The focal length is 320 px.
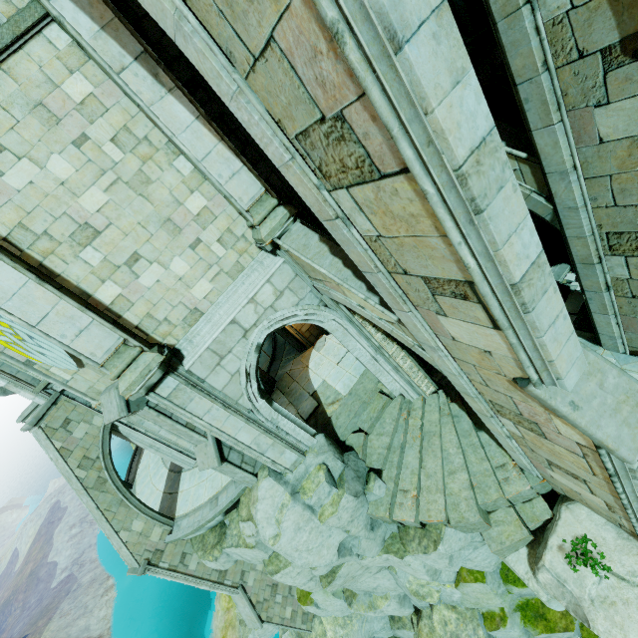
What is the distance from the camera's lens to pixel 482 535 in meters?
8.19

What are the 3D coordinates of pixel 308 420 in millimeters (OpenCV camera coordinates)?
(-395, 3819, 12039)

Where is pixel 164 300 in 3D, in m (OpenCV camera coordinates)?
(-3.30, -0.39, 6.83)

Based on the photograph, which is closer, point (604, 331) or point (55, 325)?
point (55, 325)

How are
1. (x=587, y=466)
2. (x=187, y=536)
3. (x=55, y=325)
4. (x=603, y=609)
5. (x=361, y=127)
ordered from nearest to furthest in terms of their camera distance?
(x=361, y=127)
(x=587, y=466)
(x=55, y=325)
(x=603, y=609)
(x=187, y=536)

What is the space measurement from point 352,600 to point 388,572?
2860mm

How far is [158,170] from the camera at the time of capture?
6.27 meters

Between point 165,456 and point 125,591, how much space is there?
3717cm

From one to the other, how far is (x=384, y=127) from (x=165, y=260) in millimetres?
5702

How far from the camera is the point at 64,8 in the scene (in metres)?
4.84

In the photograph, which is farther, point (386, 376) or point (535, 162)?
point (386, 376)

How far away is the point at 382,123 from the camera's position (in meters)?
2.30

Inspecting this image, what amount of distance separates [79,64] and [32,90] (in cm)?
87

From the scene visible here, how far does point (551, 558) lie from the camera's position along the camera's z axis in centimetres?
716

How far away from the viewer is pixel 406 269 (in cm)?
389

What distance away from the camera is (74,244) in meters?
5.92

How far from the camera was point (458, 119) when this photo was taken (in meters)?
2.19

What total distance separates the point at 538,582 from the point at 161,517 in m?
12.9

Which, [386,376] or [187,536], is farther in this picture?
[187,536]

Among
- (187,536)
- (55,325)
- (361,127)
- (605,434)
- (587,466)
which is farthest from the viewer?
(187,536)

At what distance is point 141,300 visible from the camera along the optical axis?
261 inches

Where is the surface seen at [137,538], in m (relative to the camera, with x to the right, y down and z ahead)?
(-6.89, 8.33, 12.09)

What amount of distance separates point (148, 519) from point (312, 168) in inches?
583
